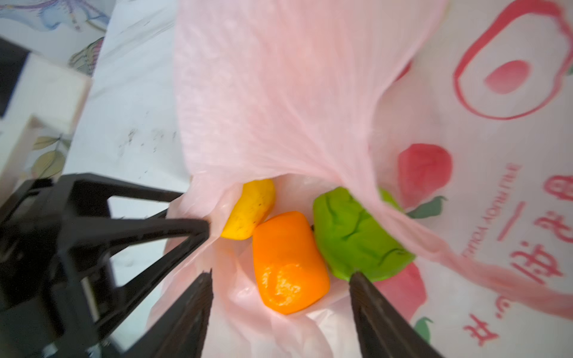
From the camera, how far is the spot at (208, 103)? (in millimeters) about 68 mm
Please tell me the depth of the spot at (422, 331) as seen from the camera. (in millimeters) about 144 mm
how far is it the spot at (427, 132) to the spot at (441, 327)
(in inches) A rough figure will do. about 5 in
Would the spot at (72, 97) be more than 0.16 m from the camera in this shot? no
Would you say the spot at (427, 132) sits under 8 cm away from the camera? no
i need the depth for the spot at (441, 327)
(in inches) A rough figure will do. about 5 in
